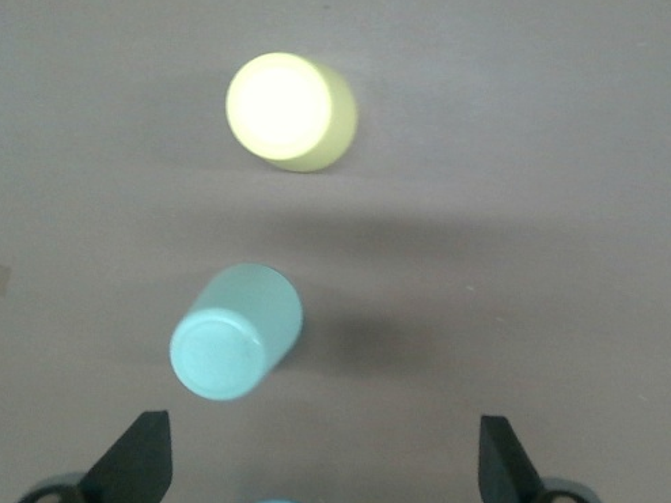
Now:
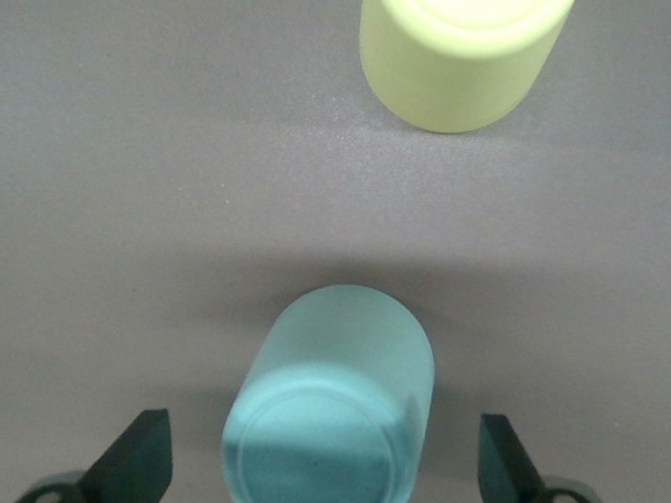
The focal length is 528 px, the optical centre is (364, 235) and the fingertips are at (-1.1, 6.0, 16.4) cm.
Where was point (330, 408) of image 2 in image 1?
[228, 335]
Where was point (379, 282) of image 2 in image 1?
[271, 262]
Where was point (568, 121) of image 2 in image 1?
[372, 163]
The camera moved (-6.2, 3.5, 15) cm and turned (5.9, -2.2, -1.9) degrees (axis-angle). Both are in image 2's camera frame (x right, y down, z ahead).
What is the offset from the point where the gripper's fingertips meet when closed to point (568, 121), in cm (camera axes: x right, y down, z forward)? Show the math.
In image 1: (372, 163)
Lens distortion: small
Corrected for the turn = (372, 163) rotated by (-5.9, 2.2, 1.9) degrees = (394, 218)
Parallax in x = 394 - 568 = -174 px
Pixels from centre = 394 - 364 = 30 px
Depth = (focal length × move right - pixels from centre × move ahead) / parallax = (528 × (-6.2) - 30 × 15) / (-174) = (-3273.6 - 450) / (-174) = -3723.6 / (-174) = 21.4 cm
Right of the camera = (x - centre x) × depth / focal length = (568 - 364) × 21.4 / 528 = 8.3 cm
Down from the camera = (y - centre y) × depth / focal length = (121 - 235) × 21.4 / 528 = -4.6 cm
From the fingertips = (right, down, depth) - fingertips = (8.3, -4.6, 21.4) - (-1.1, 6.0, 16.4) = (9.4, -10.6, 5.0) cm
Between the fingers? no
